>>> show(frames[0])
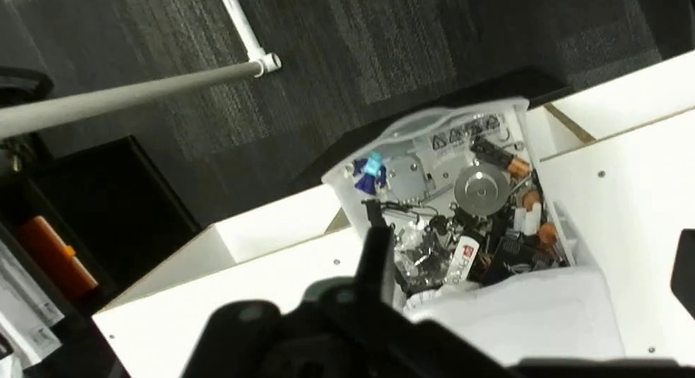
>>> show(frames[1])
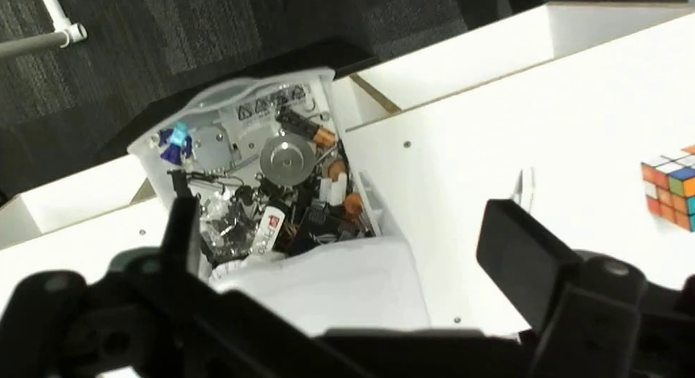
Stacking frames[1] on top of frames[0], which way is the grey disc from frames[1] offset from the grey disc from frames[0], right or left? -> left
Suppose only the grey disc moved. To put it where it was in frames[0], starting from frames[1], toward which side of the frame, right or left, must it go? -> right
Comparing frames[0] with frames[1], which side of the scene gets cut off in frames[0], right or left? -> right
